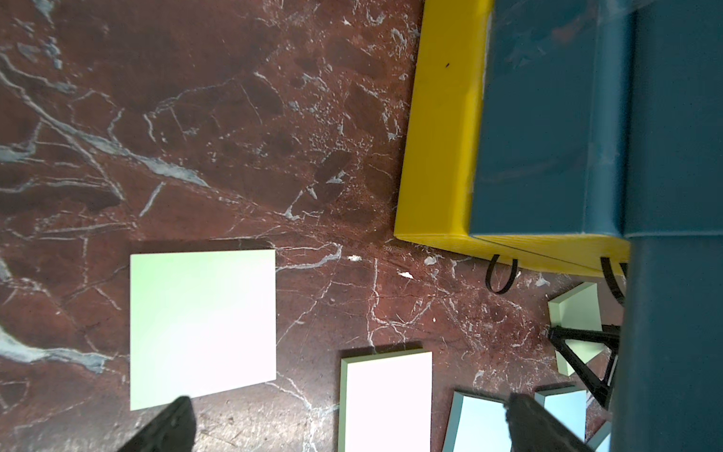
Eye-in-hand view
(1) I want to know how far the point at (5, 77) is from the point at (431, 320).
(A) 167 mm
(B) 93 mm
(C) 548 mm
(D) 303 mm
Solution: D
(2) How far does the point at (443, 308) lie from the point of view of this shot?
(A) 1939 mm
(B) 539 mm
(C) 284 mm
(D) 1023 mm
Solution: C
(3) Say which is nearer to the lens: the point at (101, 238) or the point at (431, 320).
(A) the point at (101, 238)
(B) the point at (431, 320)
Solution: A
